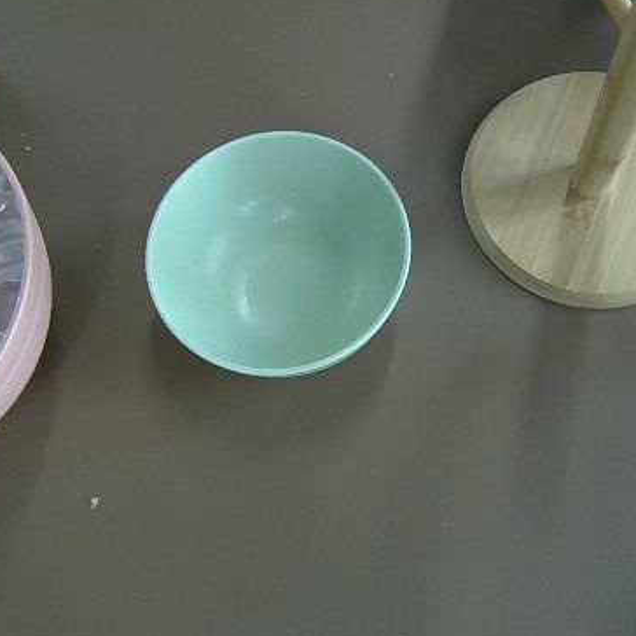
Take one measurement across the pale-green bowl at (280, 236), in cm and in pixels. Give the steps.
Actual span ~ 13.2 cm
Opposite edges: (147, 253), (409, 253)
Span in pixels = 409 - 147 = 262 px
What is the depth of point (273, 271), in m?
0.455
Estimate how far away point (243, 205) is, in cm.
44.8
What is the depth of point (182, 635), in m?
0.402
